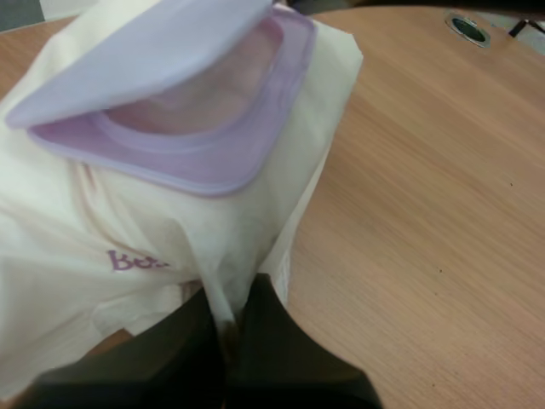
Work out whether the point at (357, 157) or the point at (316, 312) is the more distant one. The point at (357, 157)
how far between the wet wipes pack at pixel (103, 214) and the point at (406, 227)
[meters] 0.177 meters
